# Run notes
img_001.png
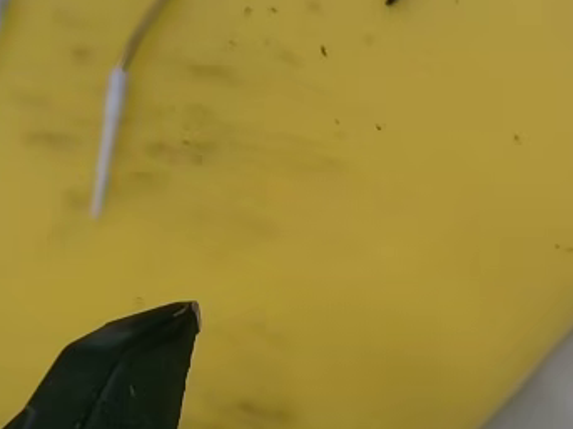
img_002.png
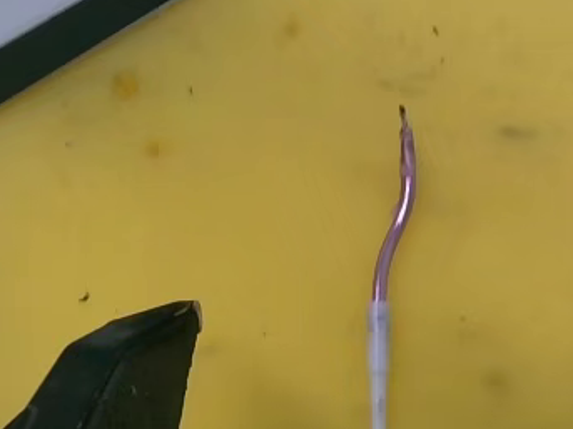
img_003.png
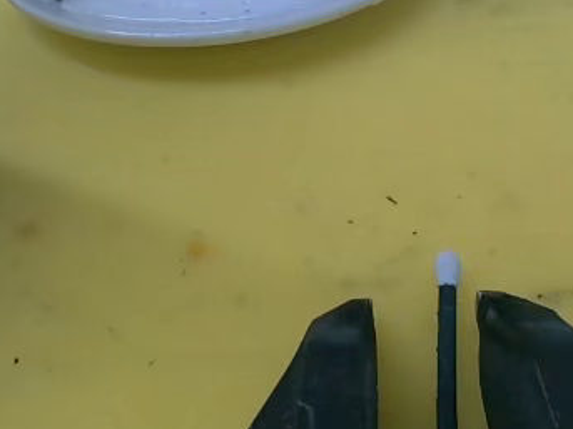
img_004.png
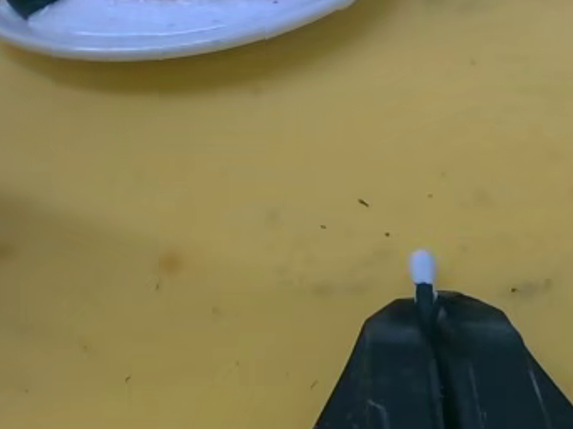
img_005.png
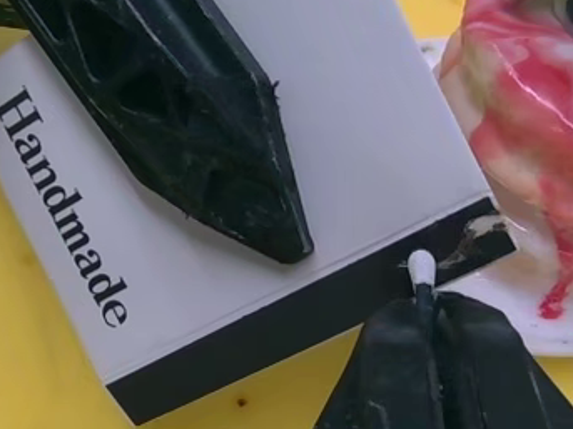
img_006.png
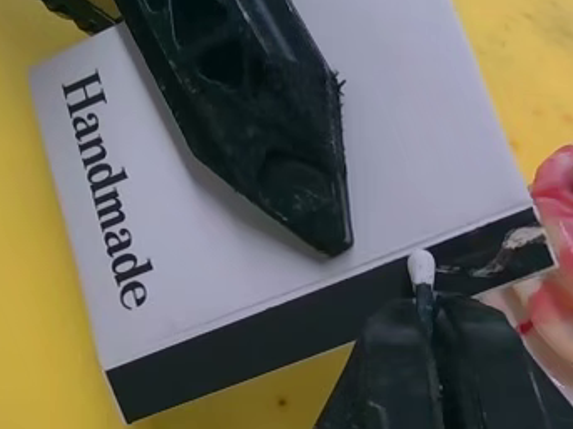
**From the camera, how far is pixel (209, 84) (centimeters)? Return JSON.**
{"answer_cm": 11}

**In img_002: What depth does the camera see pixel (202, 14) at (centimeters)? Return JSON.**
{"answer_cm": 17}

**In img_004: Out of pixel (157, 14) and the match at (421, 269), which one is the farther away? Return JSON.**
{"answer": "pixel (157, 14)"}

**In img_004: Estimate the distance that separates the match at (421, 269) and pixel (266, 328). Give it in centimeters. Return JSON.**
{"answer_cm": 3}

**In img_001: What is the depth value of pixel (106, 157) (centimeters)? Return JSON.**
{"answer_cm": 18}

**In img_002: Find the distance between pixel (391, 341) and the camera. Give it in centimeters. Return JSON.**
{"answer_cm": 13}

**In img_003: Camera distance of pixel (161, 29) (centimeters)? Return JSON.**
{"answer_cm": 15}

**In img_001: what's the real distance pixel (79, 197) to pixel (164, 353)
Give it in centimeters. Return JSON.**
{"answer_cm": 10}

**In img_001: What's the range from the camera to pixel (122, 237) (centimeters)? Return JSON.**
{"answer_cm": 18}

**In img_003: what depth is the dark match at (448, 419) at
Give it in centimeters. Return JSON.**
{"answer_cm": 9}

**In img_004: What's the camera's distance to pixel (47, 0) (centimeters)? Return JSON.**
{"answer_cm": 17}

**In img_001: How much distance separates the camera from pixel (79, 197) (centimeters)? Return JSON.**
{"answer_cm": 18}

